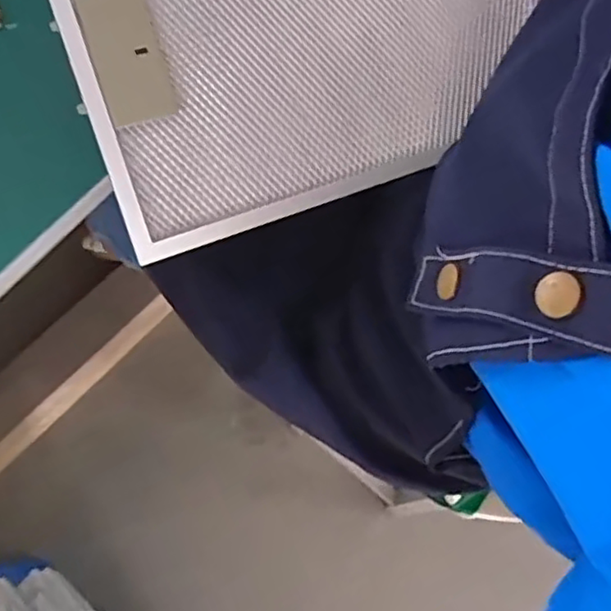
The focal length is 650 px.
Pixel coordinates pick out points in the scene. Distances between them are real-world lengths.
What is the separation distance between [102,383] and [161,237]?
0.825 m

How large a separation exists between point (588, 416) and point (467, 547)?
925 millimetres

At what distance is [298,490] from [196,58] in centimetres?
86.0

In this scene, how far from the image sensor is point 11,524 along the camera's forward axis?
1.097 metres

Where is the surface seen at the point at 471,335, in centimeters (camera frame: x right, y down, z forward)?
(6.7, 1.1, 26.4)

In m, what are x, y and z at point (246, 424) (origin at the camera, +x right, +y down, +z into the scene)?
(-0.103, 0.202, 1.158)

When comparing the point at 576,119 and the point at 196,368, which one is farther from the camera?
the point at 196,368

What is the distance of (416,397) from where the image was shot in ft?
1.605

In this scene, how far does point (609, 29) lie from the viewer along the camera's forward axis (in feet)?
0.746

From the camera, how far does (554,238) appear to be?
0.230 m

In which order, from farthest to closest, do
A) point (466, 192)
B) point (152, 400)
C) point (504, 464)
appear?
point (152, 400) > point (504, 464) > point (466, 192)

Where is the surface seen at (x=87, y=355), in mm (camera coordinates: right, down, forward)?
(-364, 80, 1102)

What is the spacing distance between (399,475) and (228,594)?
71.3 centimetres

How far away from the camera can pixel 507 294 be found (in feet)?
0.763

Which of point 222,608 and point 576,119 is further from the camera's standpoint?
point 222,608

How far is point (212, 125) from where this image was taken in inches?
16.36

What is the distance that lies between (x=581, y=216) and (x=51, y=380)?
1.015 meters

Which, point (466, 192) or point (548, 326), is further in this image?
point (466, 192)

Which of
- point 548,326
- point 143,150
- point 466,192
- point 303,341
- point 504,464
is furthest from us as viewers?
point 303,341

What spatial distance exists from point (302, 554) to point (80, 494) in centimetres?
38.2

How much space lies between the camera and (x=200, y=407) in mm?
1170

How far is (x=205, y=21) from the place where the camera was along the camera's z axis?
41.3cm

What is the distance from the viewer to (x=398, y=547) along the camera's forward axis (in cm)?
108.0
